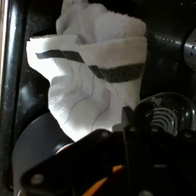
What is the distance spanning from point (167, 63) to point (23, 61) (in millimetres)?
337

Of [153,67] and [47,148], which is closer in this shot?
[47,148]

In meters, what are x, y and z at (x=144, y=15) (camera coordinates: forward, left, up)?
(0.411, -0.095, 0.170)

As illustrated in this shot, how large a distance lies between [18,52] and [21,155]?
176 mm

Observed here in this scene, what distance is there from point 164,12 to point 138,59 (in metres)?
0.314

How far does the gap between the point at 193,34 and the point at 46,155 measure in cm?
42.2

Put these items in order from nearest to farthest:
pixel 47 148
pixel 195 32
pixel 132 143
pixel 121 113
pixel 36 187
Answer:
pixel 36 187 → pixel 132 143 → pixel 121 113 → pixel 47 148 → pixel 195 32

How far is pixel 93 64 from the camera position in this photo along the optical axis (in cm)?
18.2

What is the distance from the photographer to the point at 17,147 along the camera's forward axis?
37.0 centimetres

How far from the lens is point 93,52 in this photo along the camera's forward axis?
0.181 m

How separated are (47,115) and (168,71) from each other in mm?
319

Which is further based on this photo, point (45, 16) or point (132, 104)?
point (45, 16)

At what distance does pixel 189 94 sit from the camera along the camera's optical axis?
22.70 inches

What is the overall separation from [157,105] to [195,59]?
14.5 centimetres

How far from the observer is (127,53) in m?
0.172

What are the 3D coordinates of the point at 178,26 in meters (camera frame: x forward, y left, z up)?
(0.460, -0.184, 0.162)

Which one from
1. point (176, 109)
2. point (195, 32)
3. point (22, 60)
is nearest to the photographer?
point (22, 60)

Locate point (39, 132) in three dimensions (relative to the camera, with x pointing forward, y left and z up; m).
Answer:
(0.345, 0.101, -0.059)

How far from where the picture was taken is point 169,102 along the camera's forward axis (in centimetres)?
55.7

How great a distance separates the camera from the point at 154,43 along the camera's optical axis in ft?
1.491

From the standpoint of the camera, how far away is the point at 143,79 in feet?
1.601

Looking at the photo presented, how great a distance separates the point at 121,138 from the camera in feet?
0.412

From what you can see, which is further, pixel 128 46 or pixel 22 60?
pixel 22 60
